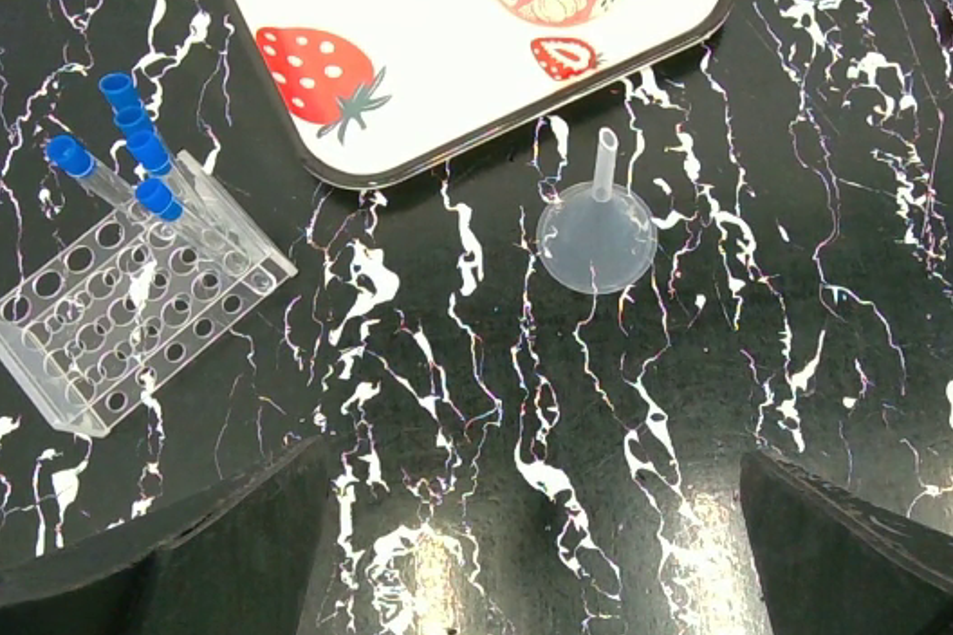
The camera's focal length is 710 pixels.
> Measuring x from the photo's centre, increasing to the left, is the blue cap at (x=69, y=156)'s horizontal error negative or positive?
positive
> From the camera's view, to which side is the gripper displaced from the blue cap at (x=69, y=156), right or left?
right
